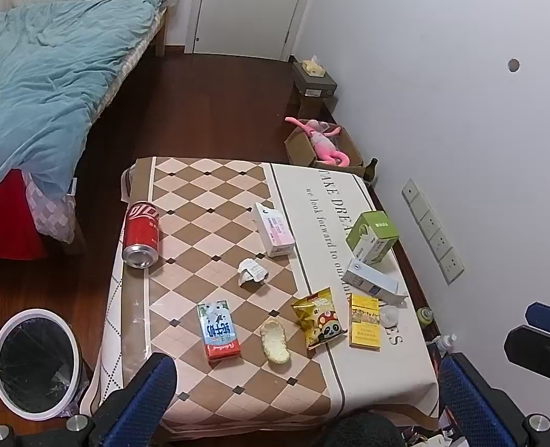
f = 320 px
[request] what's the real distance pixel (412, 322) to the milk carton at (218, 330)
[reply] around 14.6in
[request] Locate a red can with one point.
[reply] (143, 234)
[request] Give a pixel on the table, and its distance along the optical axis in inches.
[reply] (138, 325), 17.9in
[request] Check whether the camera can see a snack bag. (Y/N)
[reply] Y
